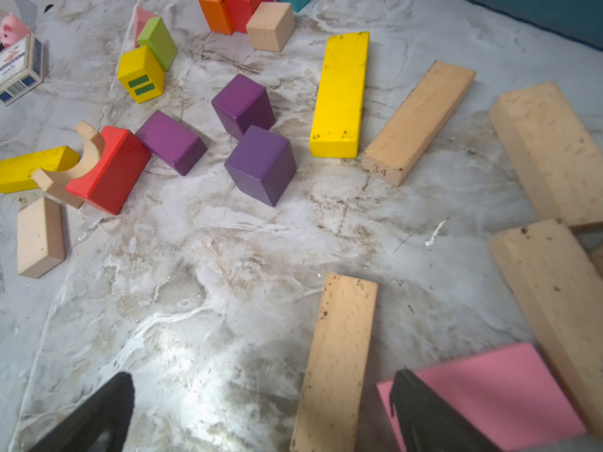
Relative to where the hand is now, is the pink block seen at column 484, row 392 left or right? right
